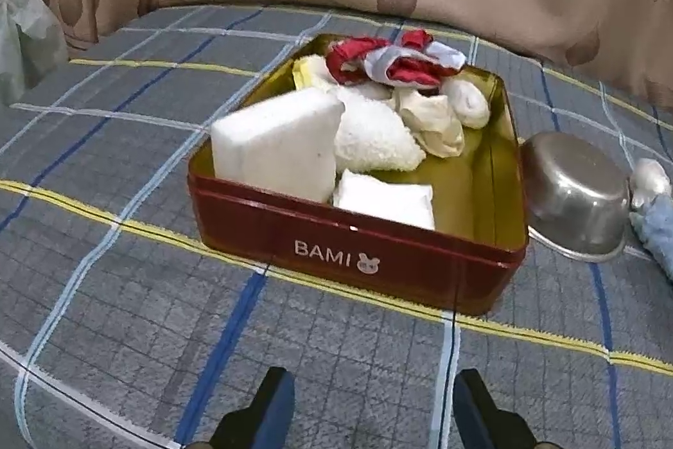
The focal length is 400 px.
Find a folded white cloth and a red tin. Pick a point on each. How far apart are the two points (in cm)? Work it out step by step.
Folded white cloth: pixel (386, 198), depth ≈ 22.8 cm
Red tin: pixel (353, 255), depth ≈ 19.0 cm
Difference in the image plane ≈ 3.9 cm
Depth difference = 22.8 - 19.0 = 3.8 cm
Straight-line distance = √(difference in the image plane² + depth difference²) = √(3.9² + 3.8²) = 5.4 cm
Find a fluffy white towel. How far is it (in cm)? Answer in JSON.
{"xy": [375, 139], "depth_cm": 23.9}
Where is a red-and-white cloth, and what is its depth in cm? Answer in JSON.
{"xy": [404, 61], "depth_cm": 24.0}
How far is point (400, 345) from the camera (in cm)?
19.1
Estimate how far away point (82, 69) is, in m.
0.337
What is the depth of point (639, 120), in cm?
45.4
